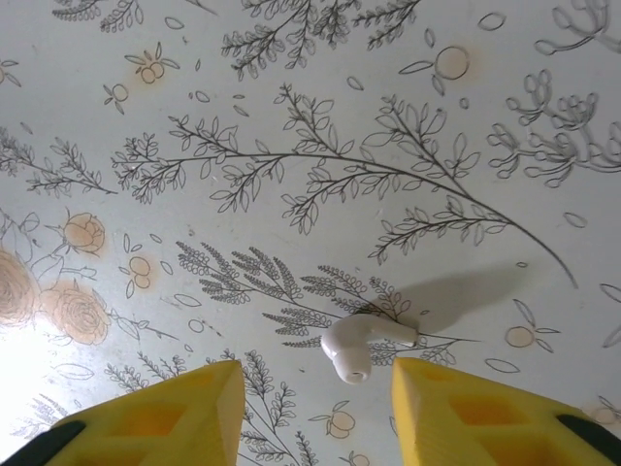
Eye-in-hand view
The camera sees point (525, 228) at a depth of 115 mm.
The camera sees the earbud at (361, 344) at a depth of 123 mm.
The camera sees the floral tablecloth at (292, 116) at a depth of 120 mm.
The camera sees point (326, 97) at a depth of 117 mm.
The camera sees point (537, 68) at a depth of 103 mm.
